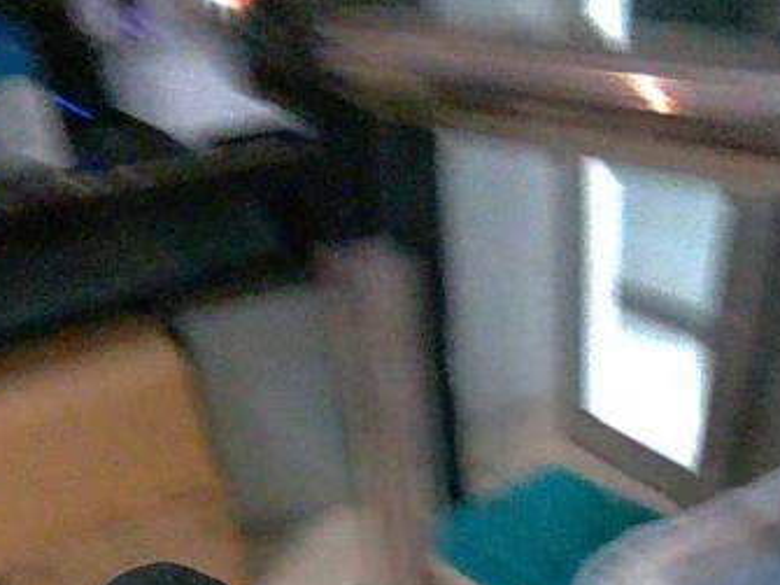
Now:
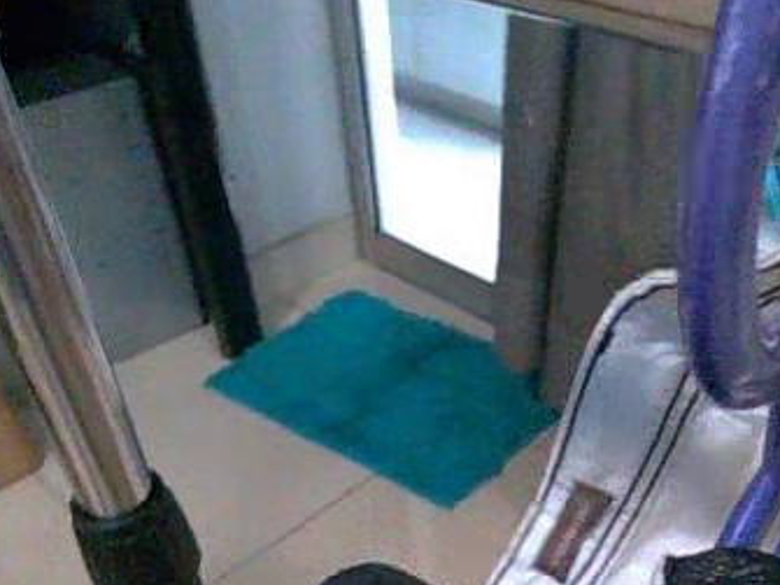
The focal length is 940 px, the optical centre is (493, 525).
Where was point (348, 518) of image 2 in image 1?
out of view
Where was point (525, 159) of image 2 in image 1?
[732, 358]
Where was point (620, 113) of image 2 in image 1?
out of view
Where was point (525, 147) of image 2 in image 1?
[733, 347]
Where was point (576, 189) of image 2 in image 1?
[779, 387]
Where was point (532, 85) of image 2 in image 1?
[745, 293]
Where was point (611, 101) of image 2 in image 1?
out of view
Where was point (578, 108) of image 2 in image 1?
out of view
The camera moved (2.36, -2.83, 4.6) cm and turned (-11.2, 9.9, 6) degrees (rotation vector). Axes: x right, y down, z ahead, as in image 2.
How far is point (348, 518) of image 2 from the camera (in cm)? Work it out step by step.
In image 1: out of view, so can't triangulate
Depth by eye ≈ 121.5 cm
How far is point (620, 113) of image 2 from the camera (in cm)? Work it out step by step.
In image 1: out of view, so can't triangulate
Depth by eye ≈ 91.7 cm
